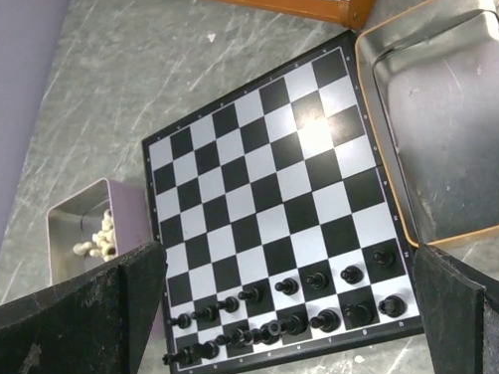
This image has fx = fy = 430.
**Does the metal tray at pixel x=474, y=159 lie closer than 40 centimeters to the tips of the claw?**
Yes.

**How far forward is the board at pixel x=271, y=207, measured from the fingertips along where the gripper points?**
Roughly 18.4 centimeters.

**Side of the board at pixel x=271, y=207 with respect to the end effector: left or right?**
Left.

